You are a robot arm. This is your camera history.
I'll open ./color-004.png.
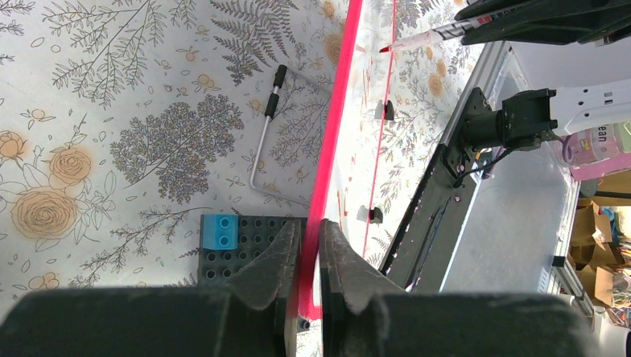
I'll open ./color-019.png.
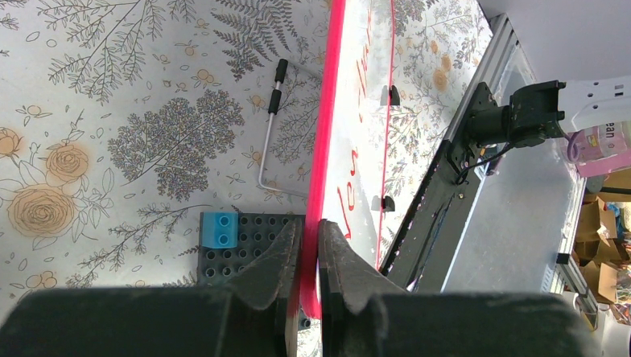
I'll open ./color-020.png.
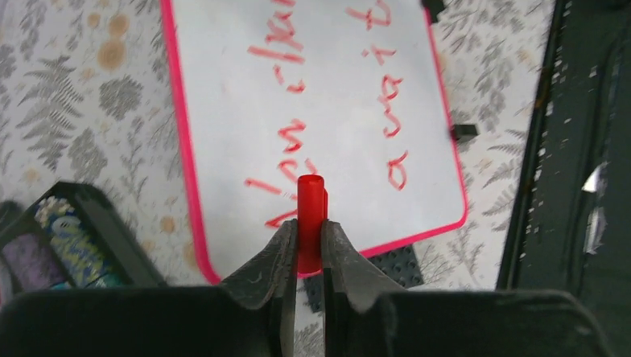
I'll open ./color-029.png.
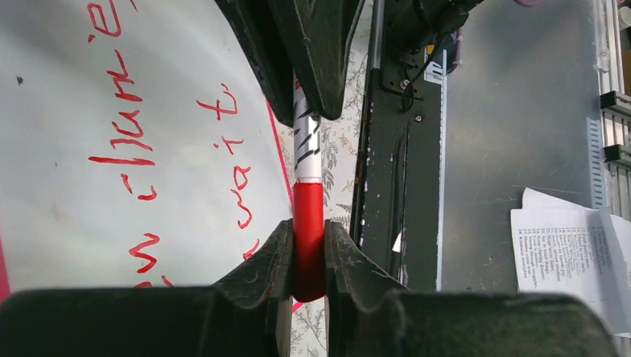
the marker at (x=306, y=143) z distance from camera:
12 cm
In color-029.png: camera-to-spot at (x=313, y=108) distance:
12 cm
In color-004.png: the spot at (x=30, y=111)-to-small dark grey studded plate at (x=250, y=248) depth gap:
8 cm
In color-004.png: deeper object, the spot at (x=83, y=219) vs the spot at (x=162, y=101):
the spot at (x=162, y=101)
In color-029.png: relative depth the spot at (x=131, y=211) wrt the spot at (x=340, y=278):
12 cm
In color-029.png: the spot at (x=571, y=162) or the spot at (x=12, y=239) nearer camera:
the spot at (x=12, y=239)
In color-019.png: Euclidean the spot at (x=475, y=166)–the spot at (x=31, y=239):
61 cm
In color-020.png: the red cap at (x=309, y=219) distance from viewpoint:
14 cm
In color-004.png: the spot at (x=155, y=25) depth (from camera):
32 cm
